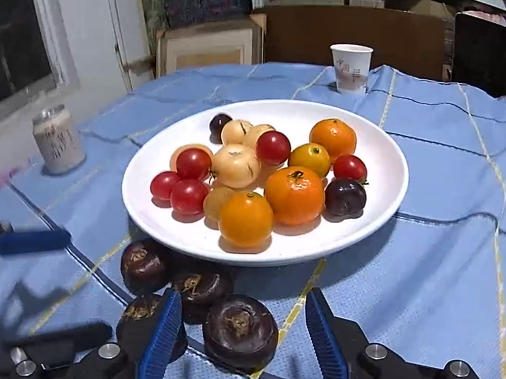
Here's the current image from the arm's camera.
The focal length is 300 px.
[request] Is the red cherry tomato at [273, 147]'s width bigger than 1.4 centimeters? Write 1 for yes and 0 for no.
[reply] 1
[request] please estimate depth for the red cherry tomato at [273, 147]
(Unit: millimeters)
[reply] 241 millimeters.
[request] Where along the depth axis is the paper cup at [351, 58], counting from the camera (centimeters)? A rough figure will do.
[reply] 41 centimeters.
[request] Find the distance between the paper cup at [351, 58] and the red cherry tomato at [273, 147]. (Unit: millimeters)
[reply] 306 millimeters.
